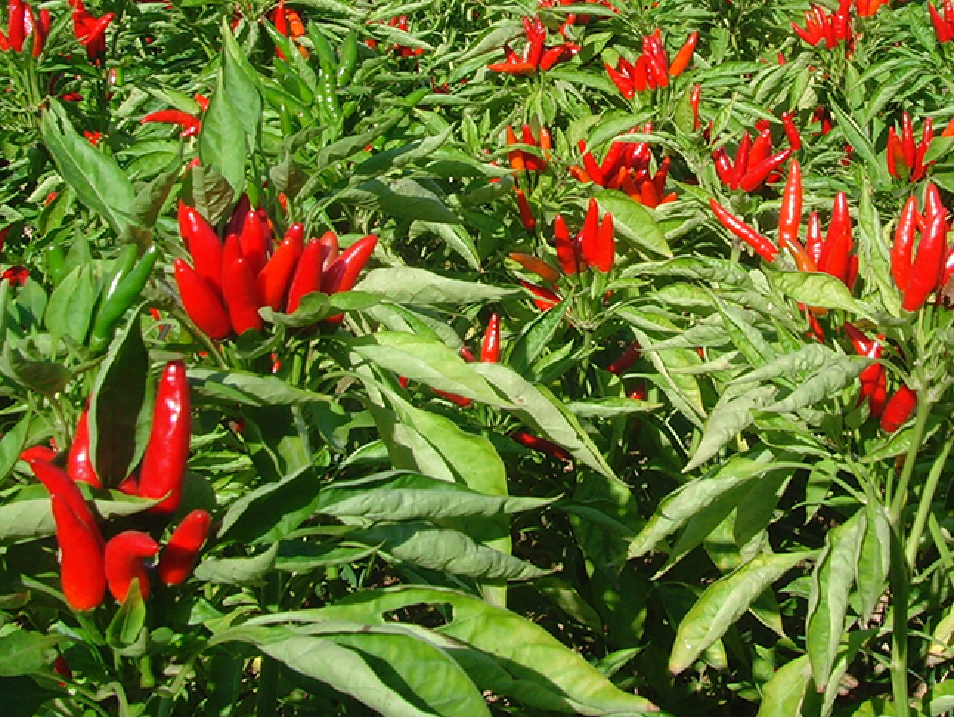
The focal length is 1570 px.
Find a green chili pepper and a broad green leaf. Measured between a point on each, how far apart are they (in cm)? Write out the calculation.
Green chili pepper: at (120, 297), depth: about 66.9 cm
Broad green leaf: at (415, 500), depth: about 64.5 cm
Difference in the image plane: about 15.0 cm
Depth difference = 66.9 - 64.5 = 2.4 cm
Total distance = sqrt(difference in the image plane^2 + depth difference^2) = sqrt(15.0^2 + 2.4^2) = 15.2 cm
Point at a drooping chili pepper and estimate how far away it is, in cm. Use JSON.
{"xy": [167, 441], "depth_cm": 63.8}
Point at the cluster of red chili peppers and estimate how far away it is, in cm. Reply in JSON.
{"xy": [152, 484], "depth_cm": 64.6}
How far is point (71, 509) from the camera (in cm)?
61.7
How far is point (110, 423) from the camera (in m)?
0.652
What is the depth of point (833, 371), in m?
0.760
